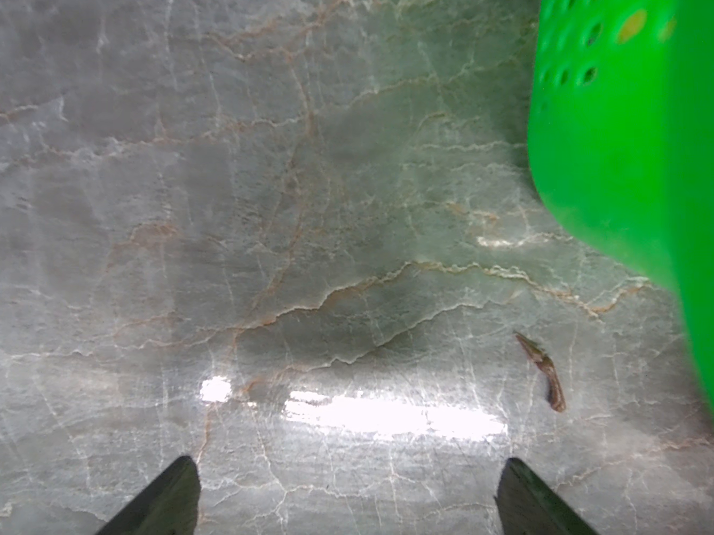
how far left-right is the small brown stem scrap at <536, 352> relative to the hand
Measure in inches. Looks like 3 in right.
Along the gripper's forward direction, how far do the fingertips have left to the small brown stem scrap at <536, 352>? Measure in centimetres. The small brown stem scrap at <536, 352> is 4 cm ahead.
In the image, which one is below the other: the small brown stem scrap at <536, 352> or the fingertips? The fingertips appear below the small brown stem scrap at <536, 352> in the image.
